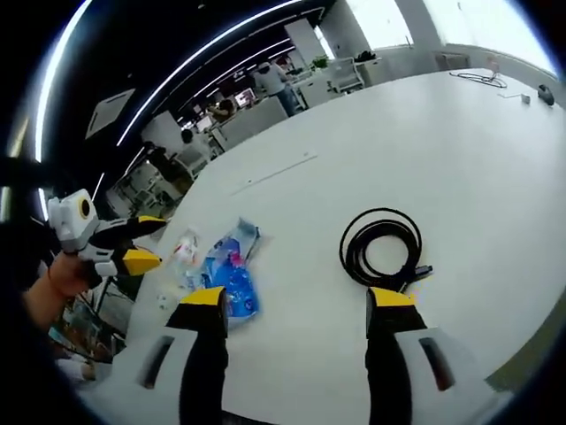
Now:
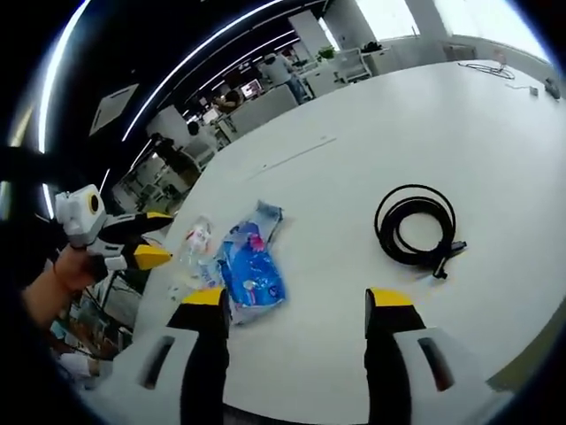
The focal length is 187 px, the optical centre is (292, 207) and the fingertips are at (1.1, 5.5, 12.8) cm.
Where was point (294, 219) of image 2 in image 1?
[273, 237]
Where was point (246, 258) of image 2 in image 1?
[226, 273]
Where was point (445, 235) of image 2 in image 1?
[409, 259]
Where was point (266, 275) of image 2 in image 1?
[242, 290]
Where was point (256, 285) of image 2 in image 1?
[234, 298]
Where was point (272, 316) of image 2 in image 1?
[246, 328]
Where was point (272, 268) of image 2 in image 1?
[248, 283]
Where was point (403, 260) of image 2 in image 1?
[367, 283]
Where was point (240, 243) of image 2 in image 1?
[222, 259]
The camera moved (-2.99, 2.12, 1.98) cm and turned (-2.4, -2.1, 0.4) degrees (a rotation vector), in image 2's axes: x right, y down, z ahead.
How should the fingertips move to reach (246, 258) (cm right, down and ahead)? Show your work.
Same point in image 1: (226, 273)
Lens distortion: too large to triangulate
Depth: about 29.2 cm
Right of the camera: about -7.5 cm
Down from the camera: about 8.3 cm
Offset = (right, down, depth) - fingertips = (-7.5, 8.3, 29.2) - (1.1, 5.5, 12.8) = (-8.6, 2.8, 16.4) cm
Between the fingers? no
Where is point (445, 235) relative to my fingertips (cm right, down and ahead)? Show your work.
Same point in image 1: (409, 259)
Lens distortion: too large to triangulate
Depth: about 16.1 cm
Right of the camera: about 17.7 cm
Down from the camera: about 3.3 cm
Offset = (right, down, depth) - fingertips = (17.7, 3.3, 16.1) - (1.1, 5.5, 12.8) = (16.6, -2.2, 3.3) cm
Between the fingers? no
